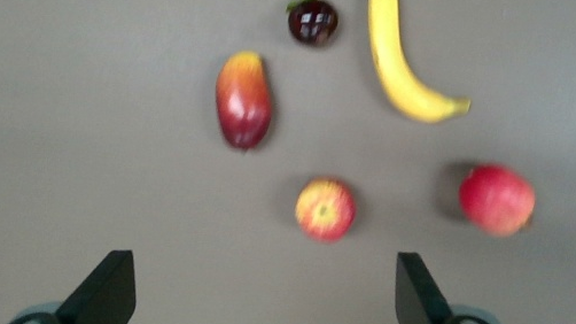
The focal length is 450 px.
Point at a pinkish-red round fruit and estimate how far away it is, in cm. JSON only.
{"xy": [495, 199], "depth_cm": 48.3}
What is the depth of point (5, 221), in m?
0.626
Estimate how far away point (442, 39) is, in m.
0.555
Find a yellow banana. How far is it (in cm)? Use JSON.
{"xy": [399, 61], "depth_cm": 52.6}
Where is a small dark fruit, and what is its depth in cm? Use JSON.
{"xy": [313, 22], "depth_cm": 52.2}
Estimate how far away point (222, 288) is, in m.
0.592
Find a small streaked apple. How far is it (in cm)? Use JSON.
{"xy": [326, 209], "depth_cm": 50.9}
